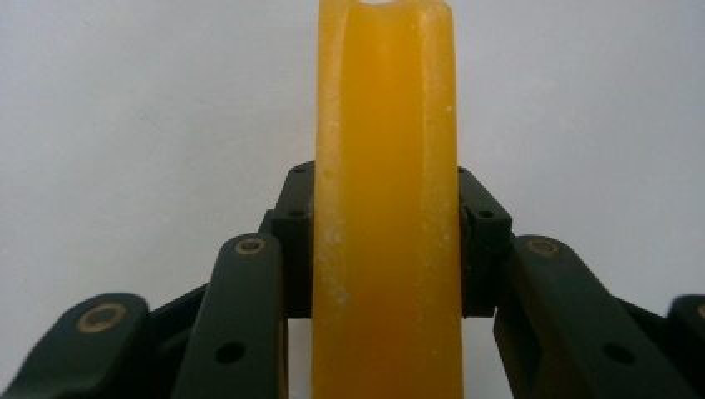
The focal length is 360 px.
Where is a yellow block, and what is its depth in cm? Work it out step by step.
Location: (388, 353)
Endpoints: (315, 199), (458, 199)
Apparent size = 458 - 315 = 143 px
Physical size ≈ 3.3 cm
Distance = focal length * physical size / apparent size = 360 * 3.3 / 143 = 8.3 cm
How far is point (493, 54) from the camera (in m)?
0.153
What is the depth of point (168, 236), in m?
0.136
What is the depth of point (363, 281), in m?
0.079
